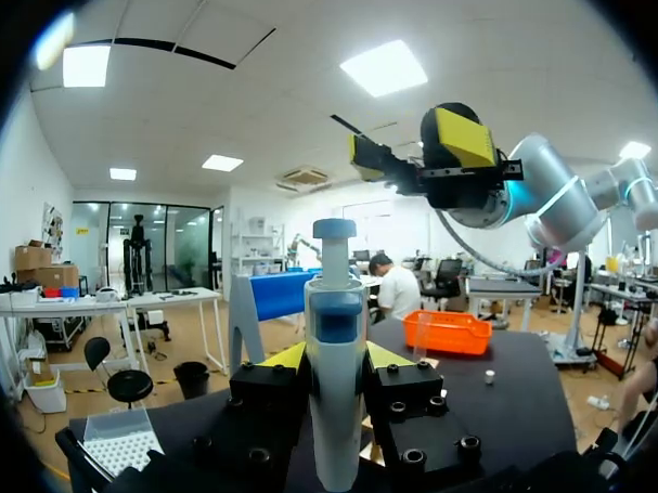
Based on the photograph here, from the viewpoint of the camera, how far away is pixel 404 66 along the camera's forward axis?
4.621ft

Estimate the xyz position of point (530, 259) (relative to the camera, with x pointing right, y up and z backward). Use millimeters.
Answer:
(4055, -198, -3313)

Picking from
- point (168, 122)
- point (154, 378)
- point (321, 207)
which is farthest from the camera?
point (321, 207)

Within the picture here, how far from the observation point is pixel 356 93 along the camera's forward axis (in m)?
1.961

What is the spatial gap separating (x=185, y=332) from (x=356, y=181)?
167.10 inches

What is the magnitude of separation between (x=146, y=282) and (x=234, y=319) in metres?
2.998

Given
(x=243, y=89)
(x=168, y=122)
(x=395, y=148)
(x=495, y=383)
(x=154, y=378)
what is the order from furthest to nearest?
(x=395, y=148) > (x=168, y=122) > (x=243, y=89) > (x=154, y=378) > (x=495, y=383)

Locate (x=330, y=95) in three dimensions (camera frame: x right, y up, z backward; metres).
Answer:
(0.003, 1.561, -2.012)

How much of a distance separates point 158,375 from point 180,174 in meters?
3.774

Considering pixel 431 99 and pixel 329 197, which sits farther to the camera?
pixel 329 197

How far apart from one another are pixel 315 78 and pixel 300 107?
20.68 inches

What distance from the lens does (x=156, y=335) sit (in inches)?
89.21

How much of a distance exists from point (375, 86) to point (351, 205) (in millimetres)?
4732

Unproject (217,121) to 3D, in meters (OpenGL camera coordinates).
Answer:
(-1.371, 1.549, -2.291)

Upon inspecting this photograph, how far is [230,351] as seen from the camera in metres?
0.337

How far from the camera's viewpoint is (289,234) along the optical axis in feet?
19.175

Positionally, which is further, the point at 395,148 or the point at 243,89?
the point at 395,148

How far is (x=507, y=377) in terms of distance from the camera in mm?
366

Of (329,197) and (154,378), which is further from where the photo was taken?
(329,197)

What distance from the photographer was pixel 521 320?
99.13 inches

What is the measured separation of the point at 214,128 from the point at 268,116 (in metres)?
0.768

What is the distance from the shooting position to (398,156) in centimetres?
343.7

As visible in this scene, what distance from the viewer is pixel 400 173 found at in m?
0.198
